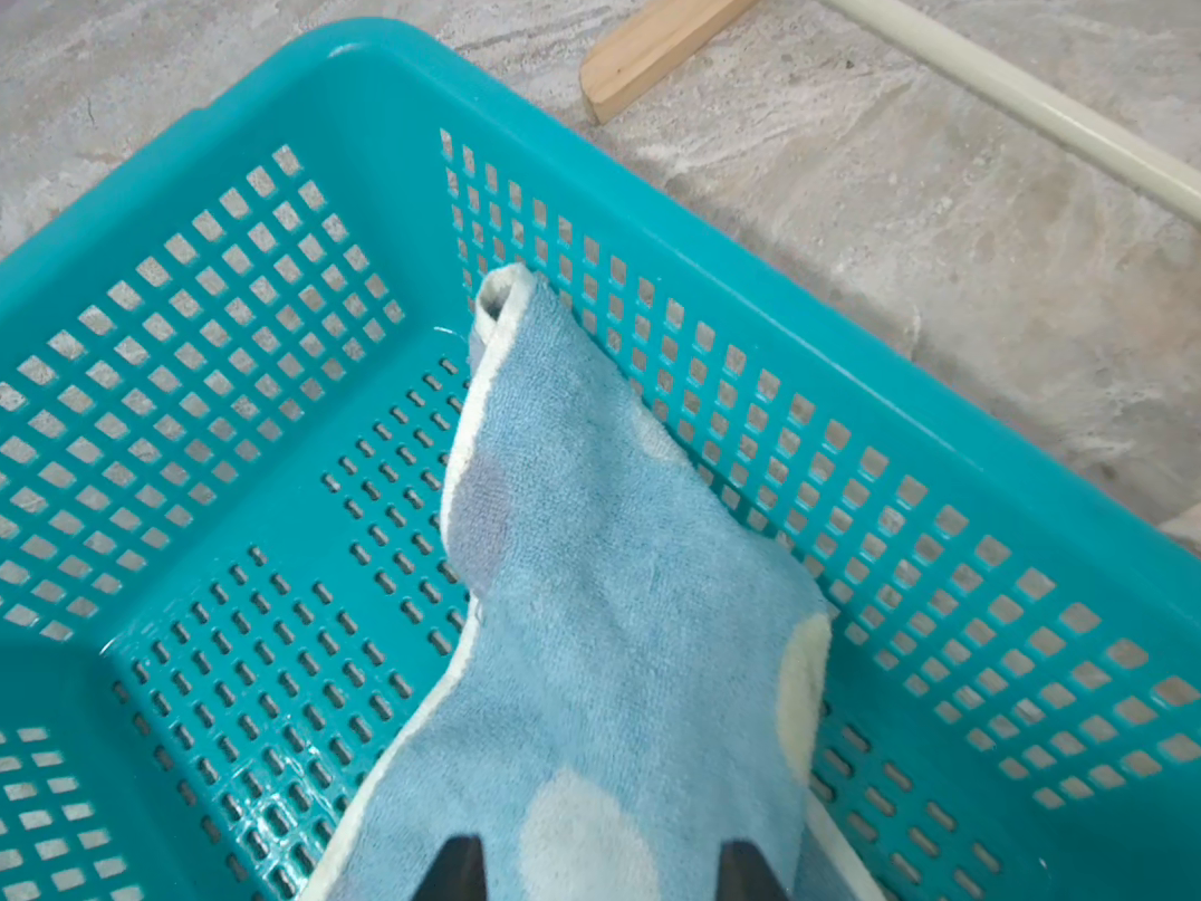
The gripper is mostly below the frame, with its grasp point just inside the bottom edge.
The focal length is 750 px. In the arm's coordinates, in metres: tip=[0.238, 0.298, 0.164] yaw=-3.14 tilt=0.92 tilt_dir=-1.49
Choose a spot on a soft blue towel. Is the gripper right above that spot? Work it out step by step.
Soft blue towel: at (611, 736)
Going straight down, the gripper lands at: (662, 861)
Error right in the picture ≈ -0.012 m
Error up in the picture ≈ 0.025 m
Picture right, in the arm's axes = (cos(yaw), sin(yaw)) = (cos(-3.14), sin(-3.14)) = (-1.000, -0.002)
Picture up, in the arm's axes = (-sin(yaw), cos(yaw)) = (0.002, -1.000)
Move = error right · picture right + error up · picture up = -0.012 · (-1.000, -0.002) + 0.025 · (0.002, -1.000) = (0.012, -0.025) m
Goal = tip + move = (0.238, 0.298) + (0.012, -0.025) = (0.250, 0.273) m
Distance to move = √(0.012² + (-0.025)²) = 0.028 m
Lined up (within 0.02 m)? 0.028 ≥ 0.02, so no
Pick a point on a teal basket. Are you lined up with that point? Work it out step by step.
Teal basket: at (15, 676)
Going straight down, the gripper lands at: (662, 861)
Error right in the picture ≈ -0.219 m
Error up in the picture ≈ 0.047 m
Picture right, in the arm's axes = (cos(yaw), sin(yaw)) = (cos(-3.14), sin(-3.14)) = (-1.000, -0.002)
Picture up, in the arm's axes = (-sin(yaw), cos(yaw)) = (0.002, -1.000)
Move = error right · picture right + error up · picture up = -0.219 · (-1.000, -0.002) + 0.047 · (0.002, -1.000) = (0.219, -0.047) m
Goal = tip + move = (0.238, 0.298) + (0.219, -0.047) = (0.457, 0.251) m
Distance to move = √(0.219² + (-0.047)²) = 0.224 m
Lined up (within 0.02 m)? 0.224 ≥ 0.02, so no
